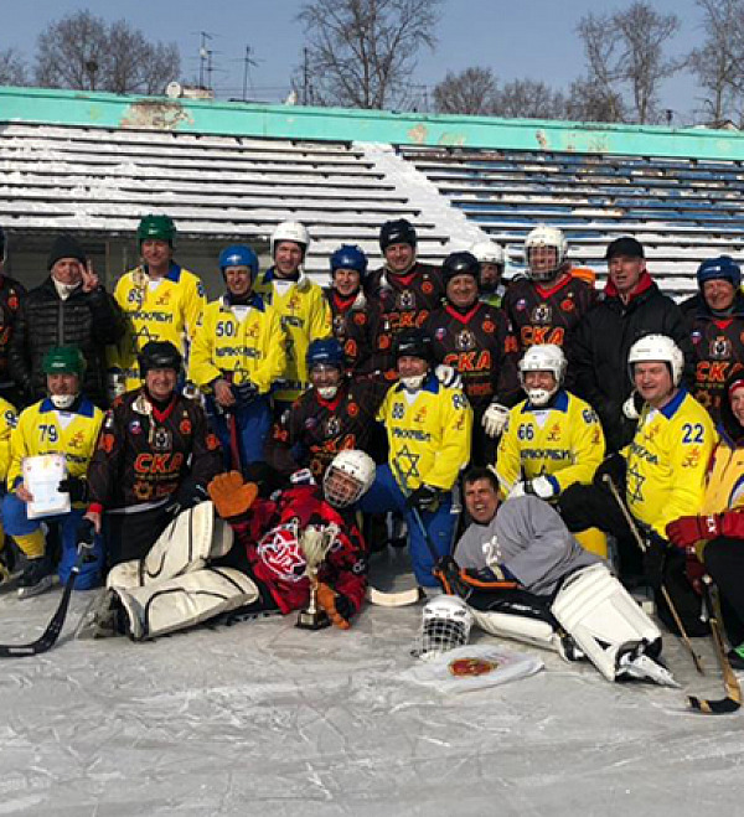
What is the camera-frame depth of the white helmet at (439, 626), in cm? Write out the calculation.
Opposite edges: (441, 593), (441, 653)
Physical span across the view ≈ 25.8 cm
Span in pixels = 653 − 593 = 60 px
Focal length ≈ 920 px
Depth = focal length × physical span ÷ span in pixels = 920 × 25.8 ÷ 60 = 395.6 cm
